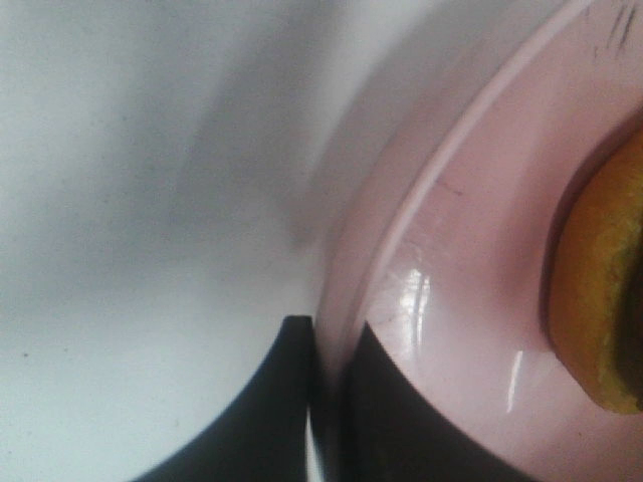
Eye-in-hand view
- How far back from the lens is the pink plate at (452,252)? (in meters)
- ~0.12 m
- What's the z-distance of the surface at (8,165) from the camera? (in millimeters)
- ~106 mm
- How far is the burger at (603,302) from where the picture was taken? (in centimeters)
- ~12 cm
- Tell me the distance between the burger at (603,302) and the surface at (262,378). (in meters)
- ~0.09 m
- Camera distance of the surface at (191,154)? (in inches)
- ~5 in
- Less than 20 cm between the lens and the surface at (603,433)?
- yes
